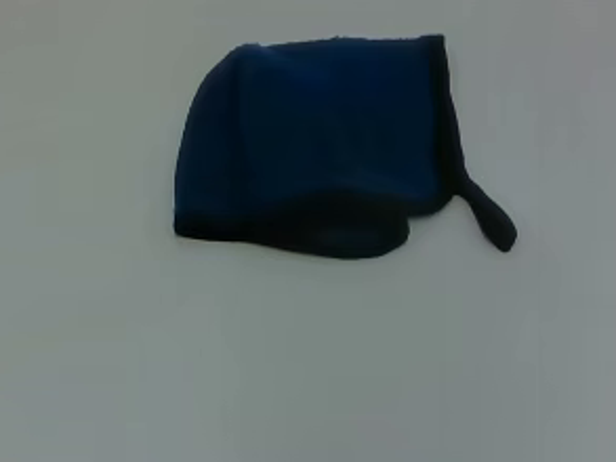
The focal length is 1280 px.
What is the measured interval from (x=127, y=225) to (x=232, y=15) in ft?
0.48

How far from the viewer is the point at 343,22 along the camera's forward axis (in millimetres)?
681

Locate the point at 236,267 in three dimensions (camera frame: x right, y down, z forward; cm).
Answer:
(-3.2, 1.7, 58.3)

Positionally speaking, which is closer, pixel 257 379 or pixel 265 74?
pixel 257 379

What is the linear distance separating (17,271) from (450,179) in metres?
0.21

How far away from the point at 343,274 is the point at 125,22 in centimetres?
19.1

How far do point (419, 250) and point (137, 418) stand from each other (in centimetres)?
15.5

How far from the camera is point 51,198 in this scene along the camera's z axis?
23.60 inches

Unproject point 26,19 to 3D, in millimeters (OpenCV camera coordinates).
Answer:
(-146, -110, 667)

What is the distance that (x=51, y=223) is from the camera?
590mm

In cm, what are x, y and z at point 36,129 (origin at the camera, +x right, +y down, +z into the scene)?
(-13.3, -5.0, 62.4)

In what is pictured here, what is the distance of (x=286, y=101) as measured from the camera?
630mm

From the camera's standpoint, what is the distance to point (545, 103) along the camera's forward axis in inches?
25.80

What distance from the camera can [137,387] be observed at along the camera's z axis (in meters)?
0.54

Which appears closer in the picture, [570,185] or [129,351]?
[129,351]

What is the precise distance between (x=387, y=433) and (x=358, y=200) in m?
0.12

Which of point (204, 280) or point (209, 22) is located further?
point (209, 22)

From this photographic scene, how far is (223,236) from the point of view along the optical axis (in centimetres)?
59.2

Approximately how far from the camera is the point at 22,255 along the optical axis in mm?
578

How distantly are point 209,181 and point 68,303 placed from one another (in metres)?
0.09

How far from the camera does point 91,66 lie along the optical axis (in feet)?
2.14
